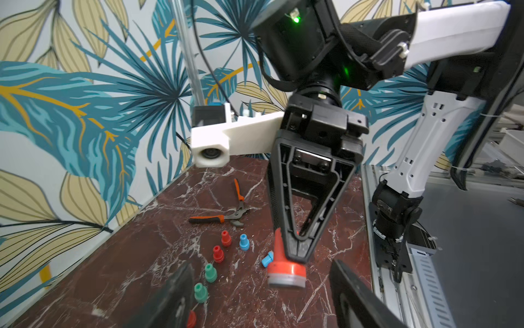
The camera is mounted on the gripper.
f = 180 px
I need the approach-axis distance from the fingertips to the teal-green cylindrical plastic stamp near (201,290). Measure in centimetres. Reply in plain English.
16.8 centimeters along the approach axis.
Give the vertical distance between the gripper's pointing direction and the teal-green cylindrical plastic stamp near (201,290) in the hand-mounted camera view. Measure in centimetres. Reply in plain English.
You need 30.8 centimeters down.
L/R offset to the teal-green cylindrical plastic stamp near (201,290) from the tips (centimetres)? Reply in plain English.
That's 12.7 centimeters to the left.
